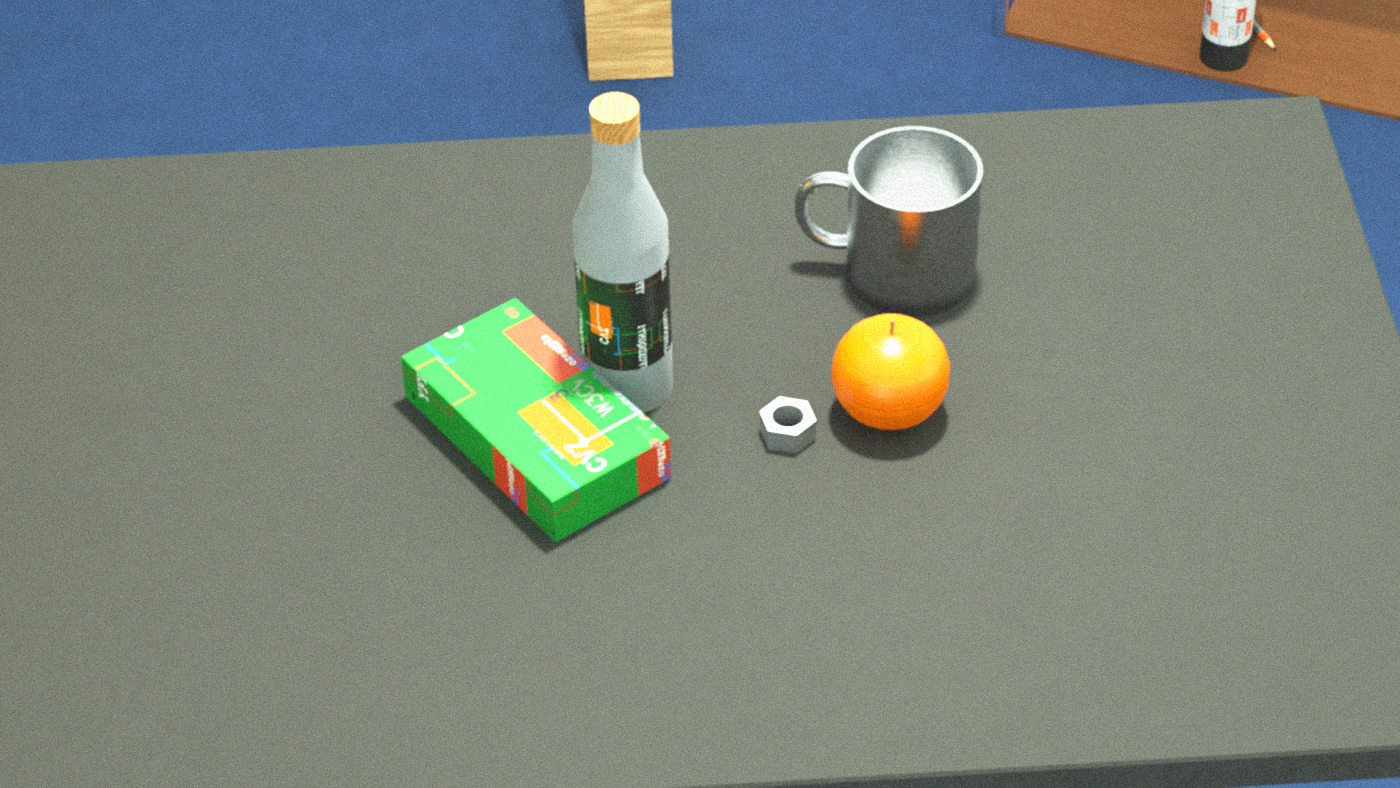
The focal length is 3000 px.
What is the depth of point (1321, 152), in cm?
213.5
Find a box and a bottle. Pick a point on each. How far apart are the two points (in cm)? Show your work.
Box: pixel (536, 419), depth ~ 189.9 cm
Bottle: pixel (623, 262), depth ~ 186.2 cm
Gap across the image ~ 11.3 cm
Depth gap = 189.9 - 186.2 = 3.7 cm
Total distance = sqrt(gap across the image**2 + depth gap**2) = sqrt(11.3**2 + 3.7**2) = 11.9 cm
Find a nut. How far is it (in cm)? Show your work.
Pixel: (787, 415)
Edge pixels: (760, 425), (815, 425)
Apparent size = 815 - 760 = 55 px
Real size ~ 3.5 cm
Distance from the camera = focal length * real size / apparent size = 3000 * 3.5 / 55 = 190.9 cm
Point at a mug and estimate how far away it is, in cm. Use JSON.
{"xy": [900, 240], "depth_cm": 197.3}
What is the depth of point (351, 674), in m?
1.797
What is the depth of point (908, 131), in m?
2.017
